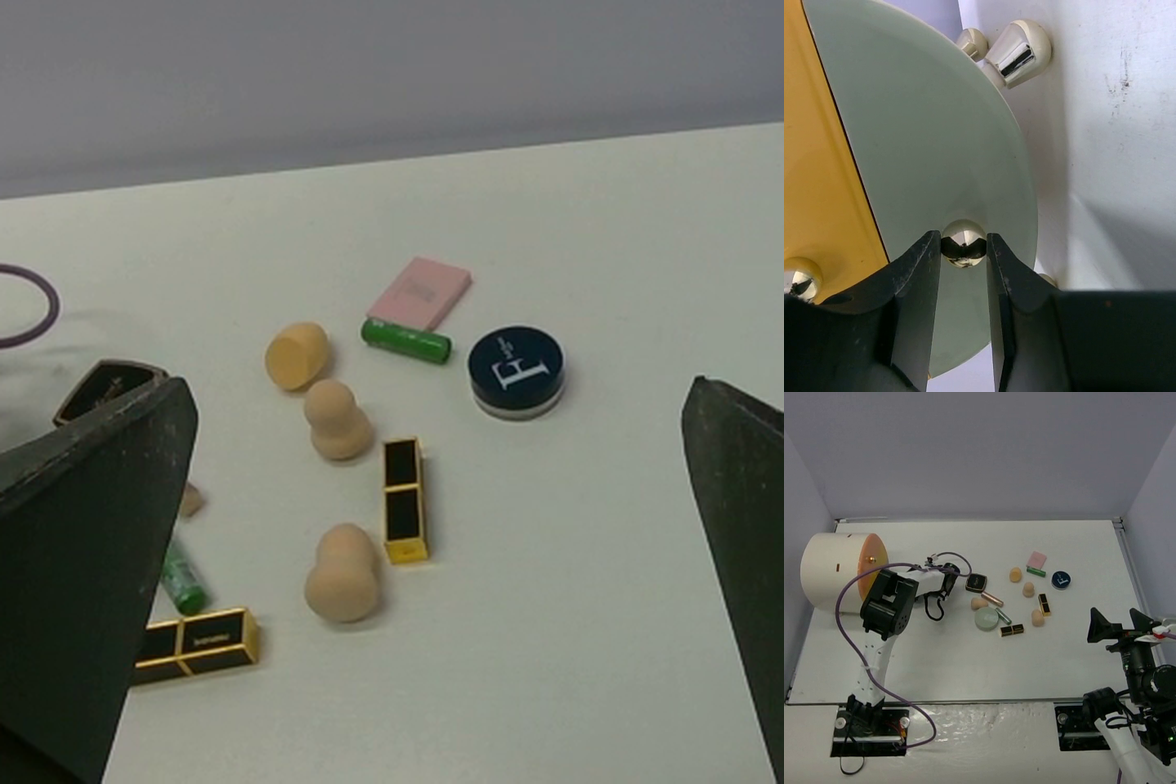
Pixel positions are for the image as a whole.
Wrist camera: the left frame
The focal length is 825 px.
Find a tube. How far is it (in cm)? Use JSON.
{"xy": [404, 336], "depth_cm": 59.1}
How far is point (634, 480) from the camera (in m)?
0.491
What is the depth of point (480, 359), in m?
0.550
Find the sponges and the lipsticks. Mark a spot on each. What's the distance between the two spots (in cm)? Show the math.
Sponges: pixel (340, 571), depth ≈ 43.7 cm
Lipsticks: pixel (400, 499), depth ≈ 48.0 cm
Offset across the image ≈ 4.1 cm
Depth offset = 48.0 − 43.7 = 4.3 cm
Total distance = √(offset across the image² + depth offset²) = √(4.1² + 4.3²) = 5.9 cm
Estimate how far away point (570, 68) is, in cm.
75.2
